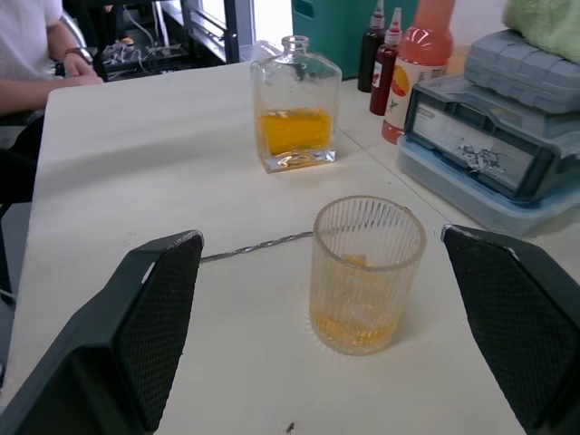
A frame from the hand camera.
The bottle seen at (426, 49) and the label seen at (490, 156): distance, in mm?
154
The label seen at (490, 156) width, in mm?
33
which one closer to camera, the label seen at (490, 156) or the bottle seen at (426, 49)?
label
